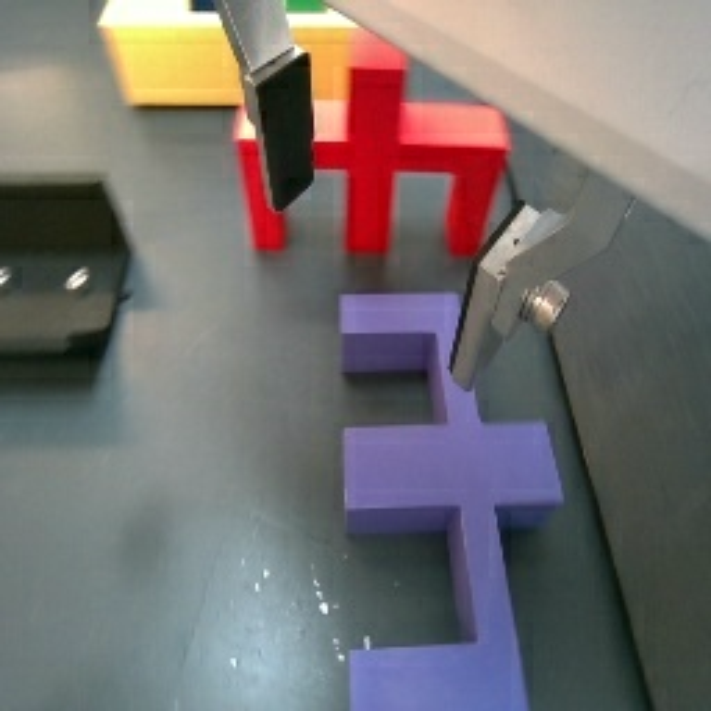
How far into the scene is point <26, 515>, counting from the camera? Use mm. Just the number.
220
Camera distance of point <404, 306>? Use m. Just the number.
0.243
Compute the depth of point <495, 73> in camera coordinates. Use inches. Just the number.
2.7
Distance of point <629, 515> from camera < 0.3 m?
yes
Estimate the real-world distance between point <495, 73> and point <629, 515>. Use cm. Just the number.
20.1
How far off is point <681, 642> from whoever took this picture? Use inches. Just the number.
7.2
